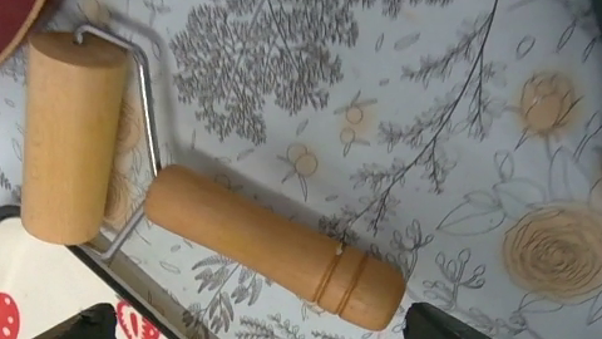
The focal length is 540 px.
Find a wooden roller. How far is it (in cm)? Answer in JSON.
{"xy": [272, 250], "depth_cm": 22.3}
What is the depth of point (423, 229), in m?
0.22
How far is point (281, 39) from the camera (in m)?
0.21
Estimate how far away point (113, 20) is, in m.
0.24
